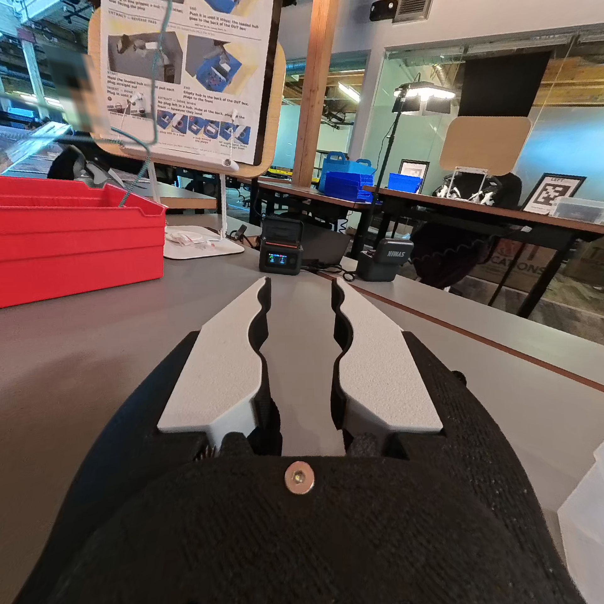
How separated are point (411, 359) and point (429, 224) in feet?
5.94

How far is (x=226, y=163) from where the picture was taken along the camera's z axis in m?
0.46

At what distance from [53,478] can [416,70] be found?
456.6 cm

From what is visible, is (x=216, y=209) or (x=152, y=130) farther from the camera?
(x=216, y=209)

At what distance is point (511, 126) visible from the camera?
1.14 meters

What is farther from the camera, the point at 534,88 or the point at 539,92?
the point at 539,92

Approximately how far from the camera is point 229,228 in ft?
2.38

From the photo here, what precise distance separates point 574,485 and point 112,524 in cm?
28.7

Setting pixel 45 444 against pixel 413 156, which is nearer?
pixel 45 444

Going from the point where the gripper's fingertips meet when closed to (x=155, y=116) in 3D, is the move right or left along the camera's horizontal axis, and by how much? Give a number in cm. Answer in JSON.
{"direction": "left", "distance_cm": 25.8}

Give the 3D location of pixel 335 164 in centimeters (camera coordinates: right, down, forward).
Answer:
(27.2, -111.6, 206.0)

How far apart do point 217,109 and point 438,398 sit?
56.7 centimetres

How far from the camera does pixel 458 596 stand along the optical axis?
0.04 m

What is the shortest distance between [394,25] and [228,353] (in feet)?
15.03

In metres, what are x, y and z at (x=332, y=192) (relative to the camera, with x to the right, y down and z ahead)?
(0.227, -0.810, 1.877)

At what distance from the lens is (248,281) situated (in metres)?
0.41

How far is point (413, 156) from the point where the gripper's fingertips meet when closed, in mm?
4003

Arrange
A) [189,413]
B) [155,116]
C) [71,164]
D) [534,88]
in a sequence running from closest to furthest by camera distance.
[189,413] < [155,116] < [71,164] < [534,88]

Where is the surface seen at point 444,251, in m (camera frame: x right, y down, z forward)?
(0.849, -0.304, 1.515)

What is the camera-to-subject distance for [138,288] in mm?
340

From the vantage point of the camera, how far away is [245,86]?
44.8 cm

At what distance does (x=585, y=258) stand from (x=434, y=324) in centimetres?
425.4

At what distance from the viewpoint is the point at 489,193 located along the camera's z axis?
1.58 m

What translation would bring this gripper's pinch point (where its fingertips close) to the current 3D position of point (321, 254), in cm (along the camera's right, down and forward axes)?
(4.6, -9.7, 43.7)

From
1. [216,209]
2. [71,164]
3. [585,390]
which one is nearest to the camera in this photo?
[585,390]

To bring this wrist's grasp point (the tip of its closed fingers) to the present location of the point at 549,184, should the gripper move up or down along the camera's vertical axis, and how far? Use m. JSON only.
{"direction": "up", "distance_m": 0.857}

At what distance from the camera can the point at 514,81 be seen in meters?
1.04
